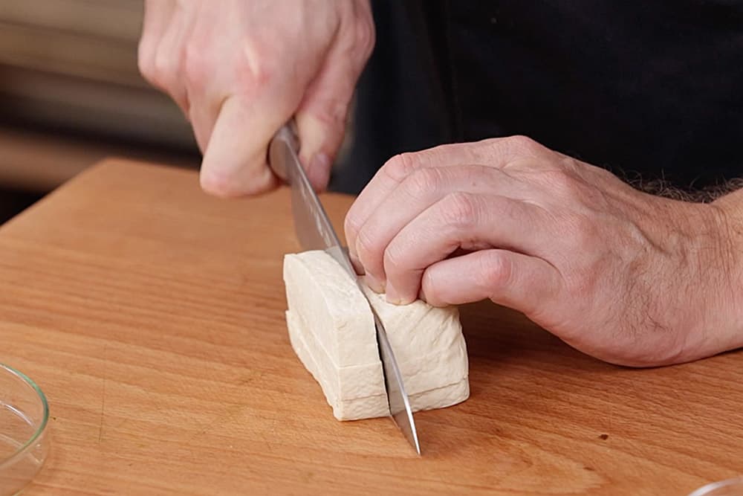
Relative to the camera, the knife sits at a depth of 70.6cm.
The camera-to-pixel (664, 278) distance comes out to 66.7cm.
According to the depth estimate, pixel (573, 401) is 65.9cm from the camera.
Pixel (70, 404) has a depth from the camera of 65.6cm.
